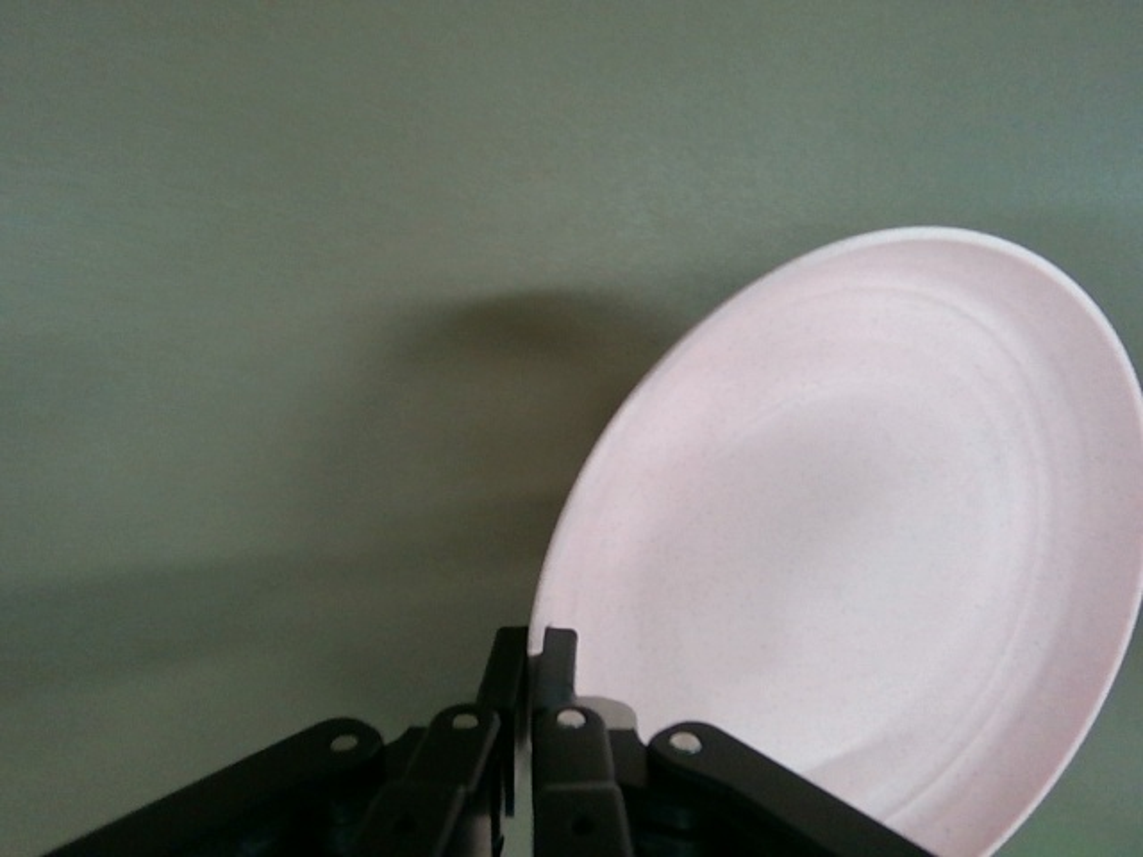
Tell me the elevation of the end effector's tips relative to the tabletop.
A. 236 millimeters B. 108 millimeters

B

